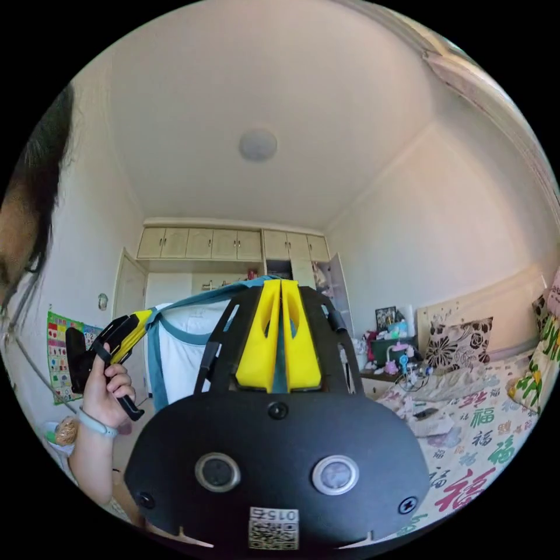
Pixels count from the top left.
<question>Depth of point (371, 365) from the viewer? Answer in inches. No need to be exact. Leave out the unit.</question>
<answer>59</answer>
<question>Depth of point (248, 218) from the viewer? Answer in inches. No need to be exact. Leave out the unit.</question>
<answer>97</answer>
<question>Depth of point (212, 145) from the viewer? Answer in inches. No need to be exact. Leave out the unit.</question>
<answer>49</answer>
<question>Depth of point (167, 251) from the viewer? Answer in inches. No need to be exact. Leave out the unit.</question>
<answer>80</answer>
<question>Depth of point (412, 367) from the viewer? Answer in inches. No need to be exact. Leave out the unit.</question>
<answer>42</answer>
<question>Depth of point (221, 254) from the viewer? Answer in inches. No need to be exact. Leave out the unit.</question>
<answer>91</answer>
